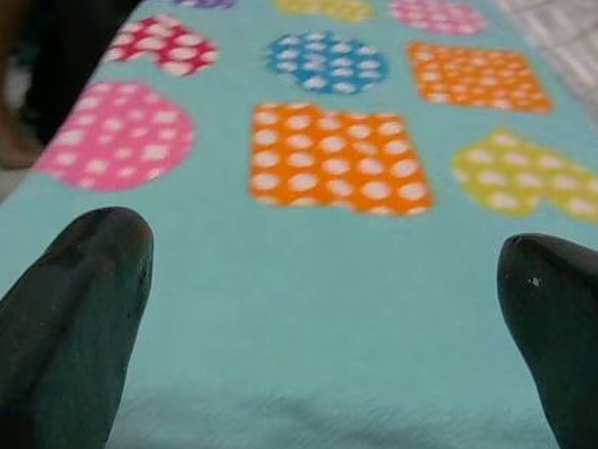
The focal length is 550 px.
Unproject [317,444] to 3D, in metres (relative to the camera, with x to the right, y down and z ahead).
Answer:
(0.009, 0.106, 0.266)

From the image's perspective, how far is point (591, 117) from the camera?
1.794 feet

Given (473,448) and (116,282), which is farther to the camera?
(473,448)

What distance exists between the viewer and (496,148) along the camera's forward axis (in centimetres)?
46.9

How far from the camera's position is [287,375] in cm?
27.9

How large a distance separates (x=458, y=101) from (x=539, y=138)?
8.3cm

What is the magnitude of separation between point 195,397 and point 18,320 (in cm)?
21.8

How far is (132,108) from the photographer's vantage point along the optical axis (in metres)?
0.448

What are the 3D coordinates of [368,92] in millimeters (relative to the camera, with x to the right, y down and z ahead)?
(67, -126, 524)

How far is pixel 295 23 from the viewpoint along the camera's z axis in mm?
630

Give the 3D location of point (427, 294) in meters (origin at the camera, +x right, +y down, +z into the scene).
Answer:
(0.077, 0.042, 0.332)

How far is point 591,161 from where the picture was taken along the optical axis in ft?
1.553

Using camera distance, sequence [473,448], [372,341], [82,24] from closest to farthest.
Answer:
[473,448] → [372,341] → [82,24]

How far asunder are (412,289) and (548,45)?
504 millimetres

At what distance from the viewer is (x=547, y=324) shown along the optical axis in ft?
0.281

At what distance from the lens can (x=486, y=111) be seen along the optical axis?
521mm

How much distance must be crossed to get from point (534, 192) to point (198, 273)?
0.880ft

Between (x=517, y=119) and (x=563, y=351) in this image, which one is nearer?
(x=563, y=351)

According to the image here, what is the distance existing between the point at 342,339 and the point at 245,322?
0.054 metres

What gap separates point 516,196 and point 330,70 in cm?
22.7

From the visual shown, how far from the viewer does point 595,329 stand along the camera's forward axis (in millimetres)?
72

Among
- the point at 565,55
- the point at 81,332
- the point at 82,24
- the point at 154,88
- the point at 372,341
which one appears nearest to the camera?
the point at 81,332

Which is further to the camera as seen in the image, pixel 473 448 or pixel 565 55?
pixel 565 55
